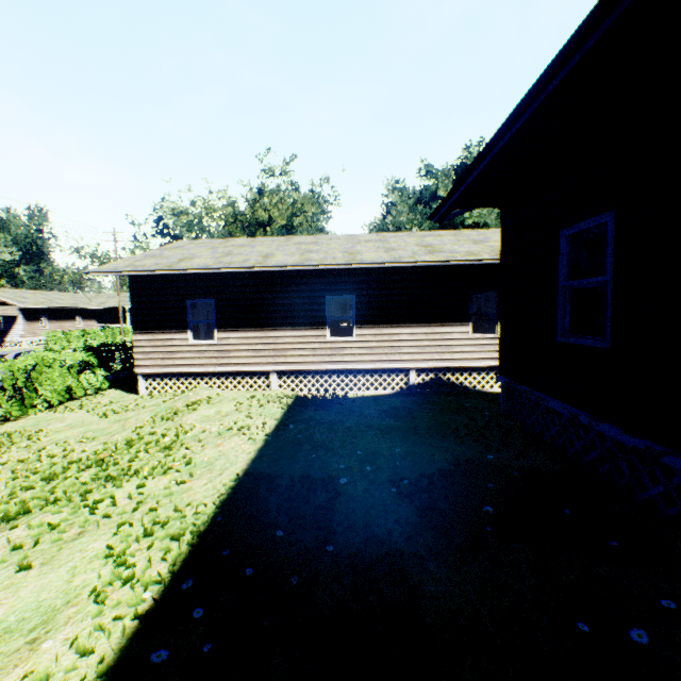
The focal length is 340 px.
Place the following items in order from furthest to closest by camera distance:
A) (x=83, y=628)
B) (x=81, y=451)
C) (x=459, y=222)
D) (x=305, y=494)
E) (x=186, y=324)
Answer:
1. (x=459, y=222)
2. (x=186, y=324)
3. (x=81, y=451)
4. (x=305, y=494)
5. (x=83, y=628)

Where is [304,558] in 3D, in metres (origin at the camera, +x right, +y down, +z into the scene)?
(-0.31, 1.92, 3.00)

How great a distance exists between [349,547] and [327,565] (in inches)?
11.8

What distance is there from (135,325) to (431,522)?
12471mm

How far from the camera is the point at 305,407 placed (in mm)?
7754

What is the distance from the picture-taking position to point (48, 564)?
306 centimetres

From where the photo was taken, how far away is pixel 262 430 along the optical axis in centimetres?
634

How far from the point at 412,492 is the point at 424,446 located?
1507mm

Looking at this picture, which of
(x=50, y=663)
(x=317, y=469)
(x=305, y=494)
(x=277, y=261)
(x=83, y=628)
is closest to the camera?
(x=50, y=663)

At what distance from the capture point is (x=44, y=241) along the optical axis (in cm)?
7956

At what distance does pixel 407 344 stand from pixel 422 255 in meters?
3.06

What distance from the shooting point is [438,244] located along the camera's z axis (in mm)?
13234

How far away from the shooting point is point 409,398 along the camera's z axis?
27.8ft

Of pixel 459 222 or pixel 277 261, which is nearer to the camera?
pixel 277 261

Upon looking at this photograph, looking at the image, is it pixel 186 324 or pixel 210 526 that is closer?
pixel 210 526

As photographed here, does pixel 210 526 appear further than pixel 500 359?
No

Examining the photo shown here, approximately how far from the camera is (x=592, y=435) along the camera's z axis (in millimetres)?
4469

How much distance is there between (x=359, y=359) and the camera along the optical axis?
12172mm

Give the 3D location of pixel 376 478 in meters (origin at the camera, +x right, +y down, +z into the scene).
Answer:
(0.47, 1.81, 4.47)

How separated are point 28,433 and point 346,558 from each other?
31.6 ft

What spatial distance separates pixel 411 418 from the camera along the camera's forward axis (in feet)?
22.6

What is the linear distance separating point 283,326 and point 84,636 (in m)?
10.2

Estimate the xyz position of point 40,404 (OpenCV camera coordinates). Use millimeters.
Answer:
(-9656, 2075, 10977)
